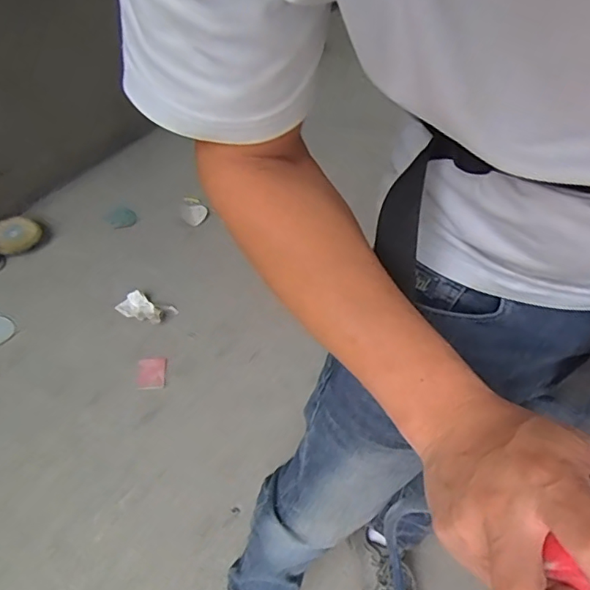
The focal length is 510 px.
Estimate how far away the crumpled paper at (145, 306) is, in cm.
153.9
